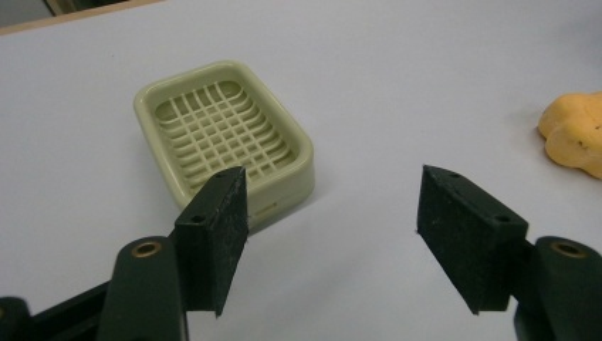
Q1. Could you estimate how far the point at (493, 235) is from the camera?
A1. 6.9cm

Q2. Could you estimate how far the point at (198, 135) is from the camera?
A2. 21.2cm

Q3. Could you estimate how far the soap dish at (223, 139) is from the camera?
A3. 20.6cm

